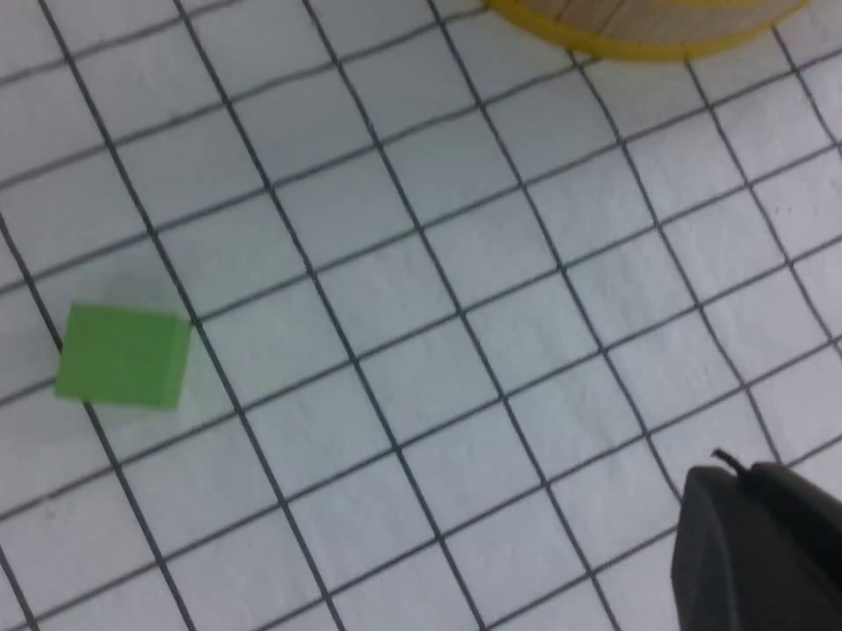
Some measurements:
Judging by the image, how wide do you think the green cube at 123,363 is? Probably around 4.0 centimeters.
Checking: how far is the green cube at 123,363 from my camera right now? About 26.7 centimeters from the camera.
